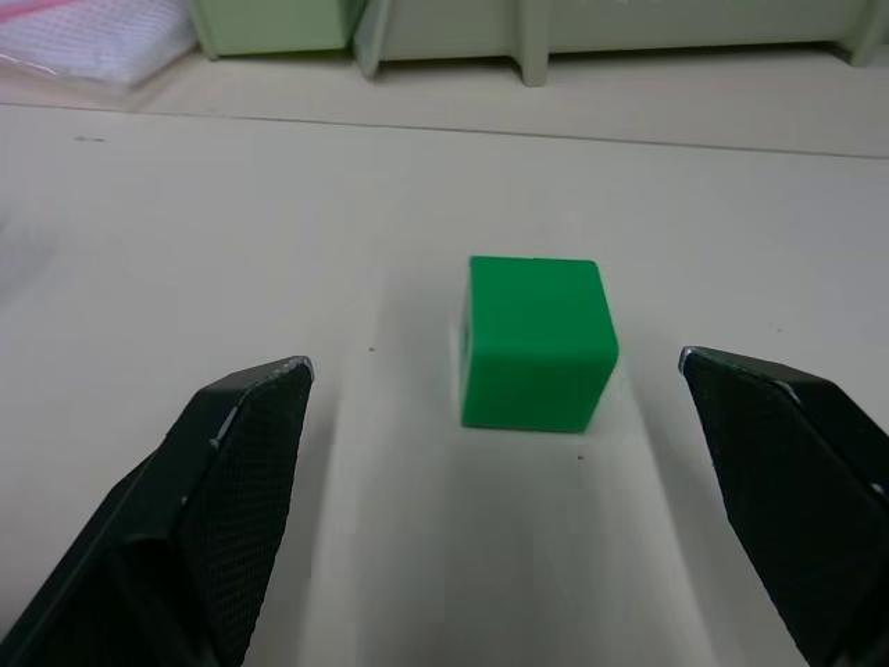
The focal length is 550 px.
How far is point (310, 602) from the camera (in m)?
0.089
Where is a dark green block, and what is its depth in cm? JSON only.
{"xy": [538, 342], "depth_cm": 9.7}
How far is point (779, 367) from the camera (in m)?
0.083
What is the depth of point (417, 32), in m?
0.234
